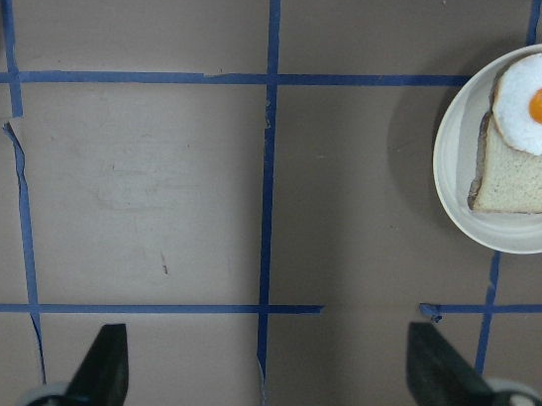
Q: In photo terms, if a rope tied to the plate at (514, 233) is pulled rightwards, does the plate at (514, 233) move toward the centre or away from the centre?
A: away from the centre
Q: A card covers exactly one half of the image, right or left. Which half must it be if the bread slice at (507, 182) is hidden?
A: right
